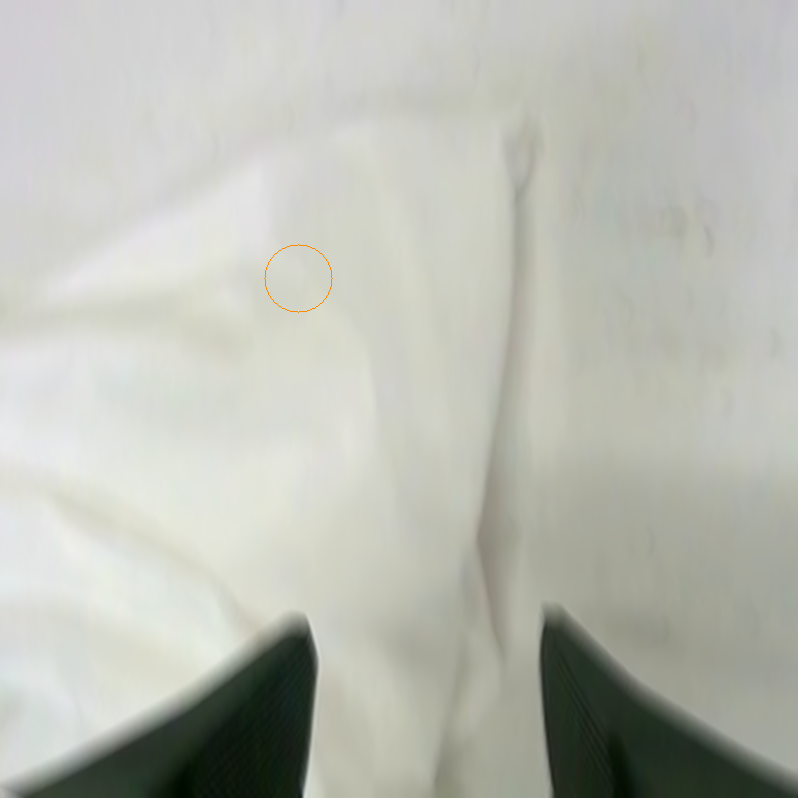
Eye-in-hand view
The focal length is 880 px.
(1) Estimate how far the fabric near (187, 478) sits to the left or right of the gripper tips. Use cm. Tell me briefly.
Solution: Should be 7.1 cm left.
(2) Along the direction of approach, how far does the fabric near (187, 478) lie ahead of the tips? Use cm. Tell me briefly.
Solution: Around 9.2 cm to go.
